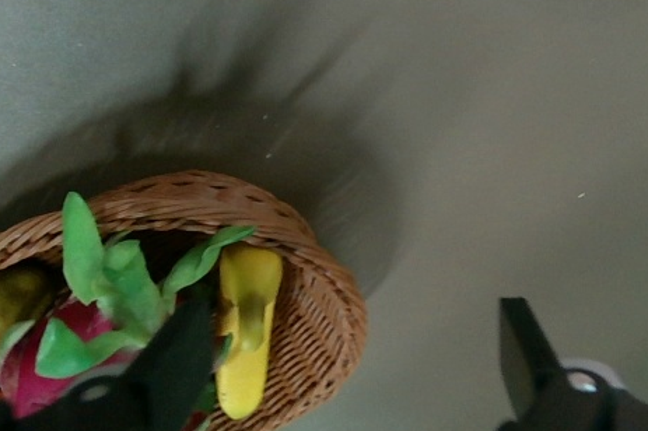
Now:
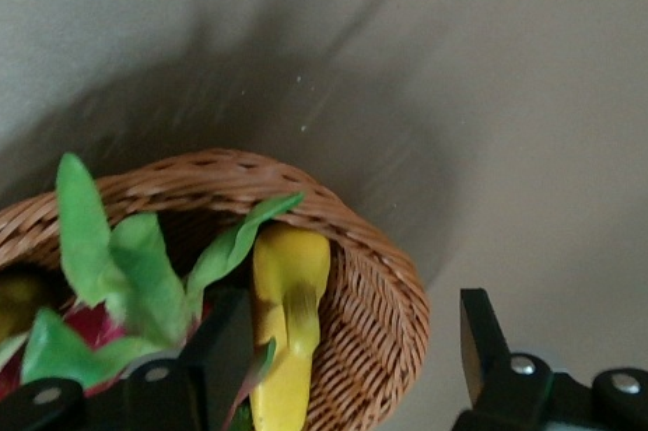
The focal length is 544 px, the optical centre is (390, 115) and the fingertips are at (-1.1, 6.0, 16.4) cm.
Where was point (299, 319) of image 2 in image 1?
[248, 322]
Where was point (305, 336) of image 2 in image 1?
[252, 336]
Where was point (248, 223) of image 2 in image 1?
[212, 245]
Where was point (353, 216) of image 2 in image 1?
[301, 237]
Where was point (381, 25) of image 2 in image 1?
[336, 76]
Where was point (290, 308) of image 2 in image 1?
[242, 312]
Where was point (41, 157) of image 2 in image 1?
[46, 172]
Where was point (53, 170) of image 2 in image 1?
[57, 189]
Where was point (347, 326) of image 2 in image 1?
[302, 319]
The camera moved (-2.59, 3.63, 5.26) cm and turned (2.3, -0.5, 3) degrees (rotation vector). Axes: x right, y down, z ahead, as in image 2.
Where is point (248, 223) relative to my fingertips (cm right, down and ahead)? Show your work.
Match in image 1: (212, 245)
Lens distortion: small
Without the rotation = (212, 245) rotated by (-2.3, 0.5, -3) degrees = (223, 277)
Shift in y = 277 - 223 = 54 px
Pixels from centre = 277 - 115 = 162 px
Depth = (focal length · move down - pixels from centre · move ahead) / shift = (544 · 3.63 - 162 · 5.26) / 54 = (1974.72 - 852.12) / 54 = 1122.6 / 54 = 20.8 cm
Right of the camera = (x - centre x) · depth / focal length = (248 - 390) · 20.8 / 544 = -5.4 cm
Down from the camera = (y - centre y) · depth / focal length = (223 - 115) · 20.8 / 544 = 4.1 cm
Offset = (right, down, depth) - fingertips = (-5.4, 4.1, 20.8) - (-1.1, 6.0, 16.4) = (-4.3, -1.9, 4.4) cm
Is that point where the fingertips would close? no
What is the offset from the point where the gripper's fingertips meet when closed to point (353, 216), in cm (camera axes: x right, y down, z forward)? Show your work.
Match in image 1: (301, 237)
Lens distortion: small
Without the rotation = (301, 237) rotated by (-2.3, 0.5, -3) degrees = (312, 264)
Shift in y = 264 - 216 = 48 px
Pixels from centre = 264 - 115 = 149 px
Depth = (focal length · move down - pixels from centre · move ahead) / shift = (544 · 3.63 - 149 · 5.26) / 48 = (1974.72 - 783.74) / 48 = 1190.98 / 48 = 24.8 cm
Right of the camera = (x - centre x) · depth / focal length = (353 - 390) · 24.8 / 544 = -1.7 cm
Down from the camera = (y - centre y) · depth / focal length = (216 - 115) · 24.8 / 544 = 4.6 cm
Offset = (right, down, depth) - fingertips = (-1.7, 4.6, 24.8) - (-1.1, 6.0, 16.4) = (-0.6, -1.4, 8.4) cm
Is that point where the fingertips would close? no
